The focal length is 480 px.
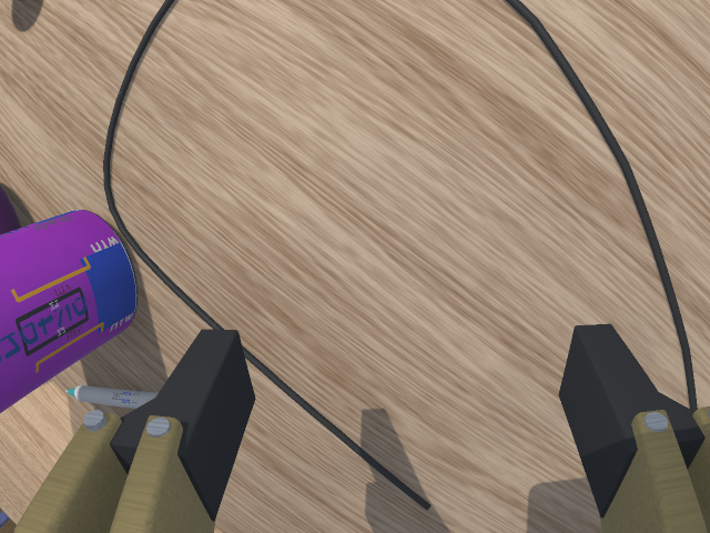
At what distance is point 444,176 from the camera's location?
0.509 feet

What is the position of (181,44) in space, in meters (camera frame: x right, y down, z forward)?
(-0.071, -0.088, 0.169)

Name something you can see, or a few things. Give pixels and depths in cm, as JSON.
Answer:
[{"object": "can", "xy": [16, 318], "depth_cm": 14.4}, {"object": "pen", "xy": [111, 396], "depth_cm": 23.6}]

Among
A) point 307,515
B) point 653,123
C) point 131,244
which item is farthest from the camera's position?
point 307,515

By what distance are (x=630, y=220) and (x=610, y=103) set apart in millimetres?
39

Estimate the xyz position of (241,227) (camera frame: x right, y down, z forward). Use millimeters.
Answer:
(-45, -15, 185)

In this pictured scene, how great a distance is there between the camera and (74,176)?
0.208 m

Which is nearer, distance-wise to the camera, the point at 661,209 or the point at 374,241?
the point at 661,209

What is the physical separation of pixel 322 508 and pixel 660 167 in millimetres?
216

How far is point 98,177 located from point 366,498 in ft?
0.653

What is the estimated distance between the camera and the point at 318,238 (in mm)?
177

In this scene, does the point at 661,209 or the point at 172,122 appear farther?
the point at 172,122

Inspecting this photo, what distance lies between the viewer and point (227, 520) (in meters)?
0.254

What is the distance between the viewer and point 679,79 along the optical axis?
0.120 meters

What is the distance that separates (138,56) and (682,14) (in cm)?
20.5

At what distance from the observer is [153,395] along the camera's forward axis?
226 mm

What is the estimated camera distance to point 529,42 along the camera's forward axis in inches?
5.23

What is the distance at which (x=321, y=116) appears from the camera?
0.162 meters
